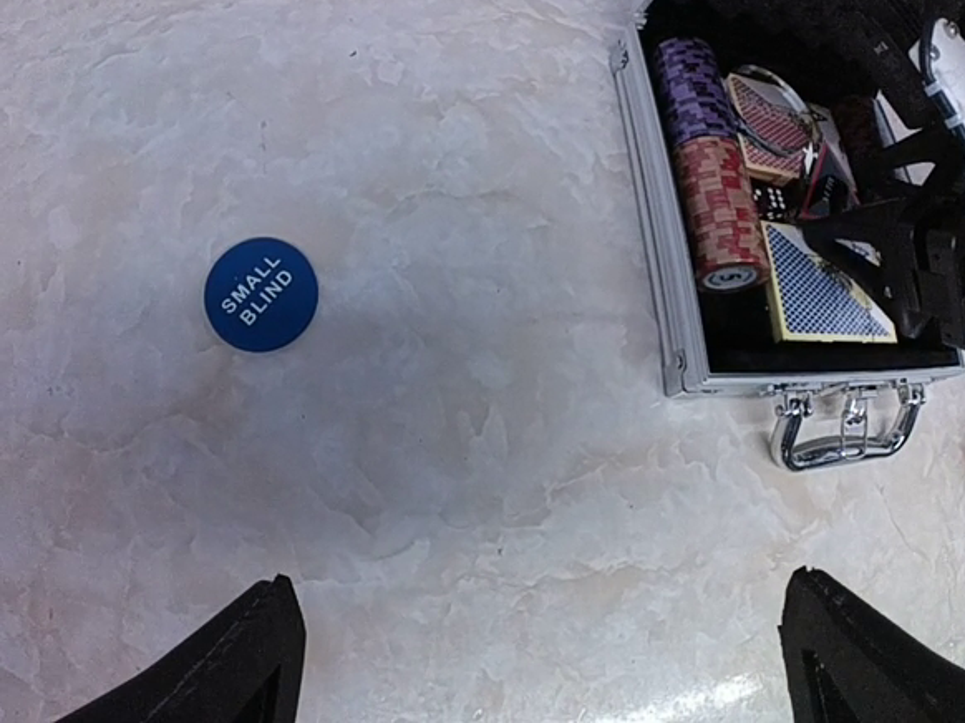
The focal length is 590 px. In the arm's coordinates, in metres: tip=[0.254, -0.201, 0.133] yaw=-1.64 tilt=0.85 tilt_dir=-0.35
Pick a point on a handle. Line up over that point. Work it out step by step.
Handle: at (849, 448)
Going straight down, the gripper lands at: (438, 571)
Gap right in the image ≈ 0.204 m
Gap up in the image ≈ 0.046 m
Image right, in the arm's axes = (cos(yaw), sin(yaw)) = (cos(-1.64), sin(-1.64)) = (-0.069, -0.998)
Image up, in the arm's axes = (-sin(yaw), cos(yaw)) = (0.998, -0.069)
Move = gap right × image right + gap up × image up = 0.204 × (-0.069, -0.998) + 0.046 × (0.998, -0.069) = (0.032, -0.207) m
Goal = tip + move = (0.254, -0.201) + (0.032, -0.207) = (0.286, -0.408) m
Length of the move = √(0.032² + (-0.207)²) = 0.209 m
Lined up already (within 0.02 m)? 0.209 ≥ 0.02, so no
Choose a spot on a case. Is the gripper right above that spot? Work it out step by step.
Case: at (717, 342)
Going straight down, the gripper lands at: (438, 571)
Gap right in the image ≈ 0.114 m
Gap up in the image ≈ 0.092 m
Image right, in the arm's axes = (cos(yaw), sin(yaw)) = (cos(-1.64), sin(-1.64)) = (-0.069, -0.998)
Image up, in the arm's axes = (-sin(yaw), cos(yaw)) = (0.998, -0.069)
Move = gap right × image right + gap up × image up = 0.114 × (-0.069, -0.998) + 0.092 × (0.998, -0.069) = (0.084, -0.120) m
Goal = tip + move = (0.254, -0.201) + (0.084, -0.120) = (0.338, -0.321) m
Length of the move = √(0.084² + (-0.120)²) = 0.146 m
Lined up (within 0.02 m)? 0.146 ≥ 0.02, so no
